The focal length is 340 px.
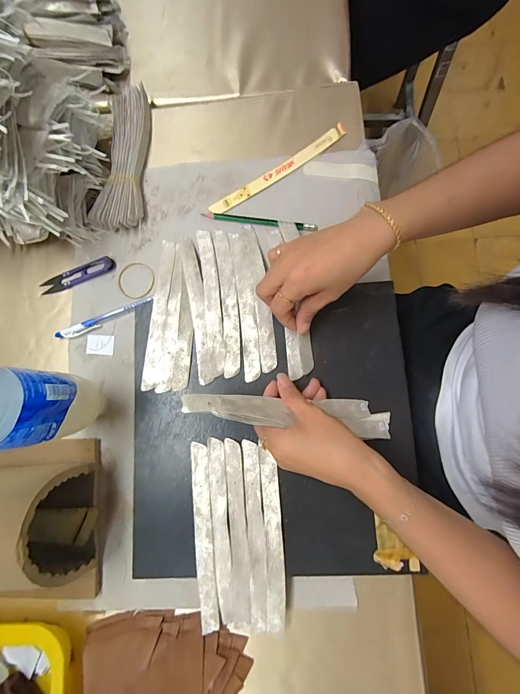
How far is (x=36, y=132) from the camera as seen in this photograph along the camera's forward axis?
352 millimetres

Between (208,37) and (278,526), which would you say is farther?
(208,37)

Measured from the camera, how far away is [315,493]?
0.358 metres

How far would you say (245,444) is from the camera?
36.6cm

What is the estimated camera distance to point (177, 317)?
0.393 metres

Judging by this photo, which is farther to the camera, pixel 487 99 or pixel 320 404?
pixel 487 99

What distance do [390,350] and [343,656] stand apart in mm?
330

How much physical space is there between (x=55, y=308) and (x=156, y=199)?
19.3cm

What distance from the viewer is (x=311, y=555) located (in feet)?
1.148

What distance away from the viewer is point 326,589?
36.4 centimetres

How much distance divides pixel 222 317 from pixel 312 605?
1.081 ft

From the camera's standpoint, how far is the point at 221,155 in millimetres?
462

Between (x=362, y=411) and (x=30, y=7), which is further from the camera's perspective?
(x=30, y=7)

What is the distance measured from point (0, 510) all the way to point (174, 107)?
518 mm

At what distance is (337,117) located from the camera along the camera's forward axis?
1.453 feet

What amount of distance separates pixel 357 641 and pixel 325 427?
25.0 cm

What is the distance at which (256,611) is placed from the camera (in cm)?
34.8

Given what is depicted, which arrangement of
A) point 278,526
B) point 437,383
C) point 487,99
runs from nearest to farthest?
point 278,526, point 437,383, point 487,99

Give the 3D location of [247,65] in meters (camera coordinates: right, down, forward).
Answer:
(-0.017, -0.399, 0.479)

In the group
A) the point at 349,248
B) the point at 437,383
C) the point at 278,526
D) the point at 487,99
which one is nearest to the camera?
the point at 349,248

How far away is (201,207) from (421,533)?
0.430 metres

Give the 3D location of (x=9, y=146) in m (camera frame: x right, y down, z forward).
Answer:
(-0.246, -0.196, 0.330)

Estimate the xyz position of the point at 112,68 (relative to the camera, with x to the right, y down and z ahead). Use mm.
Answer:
(-207, -391, 474)
